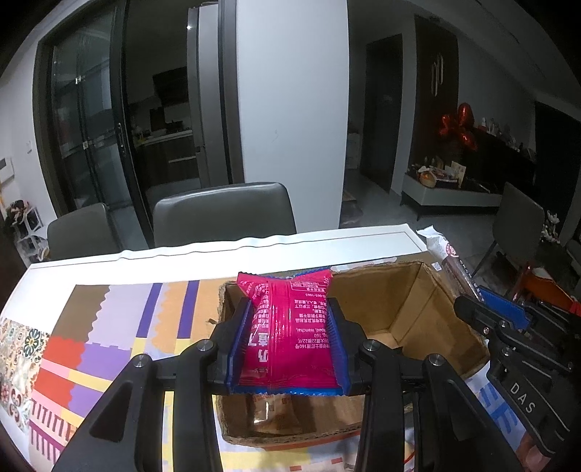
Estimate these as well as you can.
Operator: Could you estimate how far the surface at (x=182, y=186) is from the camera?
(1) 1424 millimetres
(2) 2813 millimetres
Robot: 2
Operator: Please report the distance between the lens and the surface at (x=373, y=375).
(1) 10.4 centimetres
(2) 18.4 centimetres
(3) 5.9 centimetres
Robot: 3
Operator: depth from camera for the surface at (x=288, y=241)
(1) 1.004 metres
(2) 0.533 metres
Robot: 2
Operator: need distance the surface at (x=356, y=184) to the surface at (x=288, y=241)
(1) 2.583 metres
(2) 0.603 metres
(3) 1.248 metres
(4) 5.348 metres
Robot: 1
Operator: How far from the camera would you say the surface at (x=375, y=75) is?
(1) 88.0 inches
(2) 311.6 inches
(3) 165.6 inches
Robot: 1
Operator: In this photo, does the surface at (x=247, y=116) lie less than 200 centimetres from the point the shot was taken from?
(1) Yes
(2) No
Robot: 1
